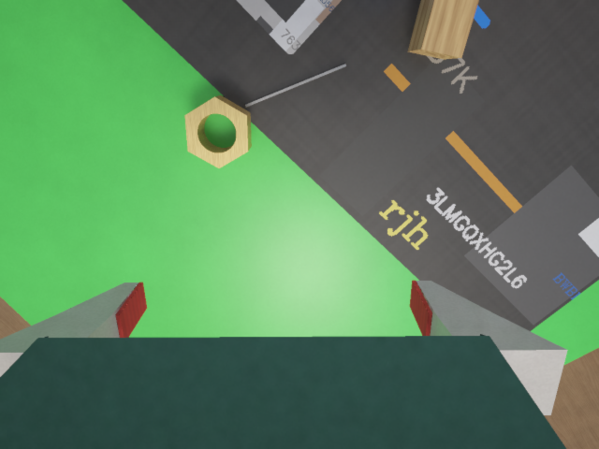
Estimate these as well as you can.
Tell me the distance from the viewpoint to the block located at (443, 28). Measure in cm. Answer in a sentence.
The camera is separated from the block located at (443, 28) by 23.8 centimetres.
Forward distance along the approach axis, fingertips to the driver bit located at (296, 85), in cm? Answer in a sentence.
In the gripper's forward direction, the gap from the tips to the driver bit located at (296, 85) measures 14.7 centimetres.
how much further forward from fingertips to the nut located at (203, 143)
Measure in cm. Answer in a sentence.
The fingertips would draw even with the nut located at (203, 143) after a forward move of 13.4 centimetres.
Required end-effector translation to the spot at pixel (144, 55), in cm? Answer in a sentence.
To bring the fingertips to the spot at pixel (144, 55), the gripper must move 9.2 centimetres to the left, 8.6 centimetres up and 15.1 centimetres forward.
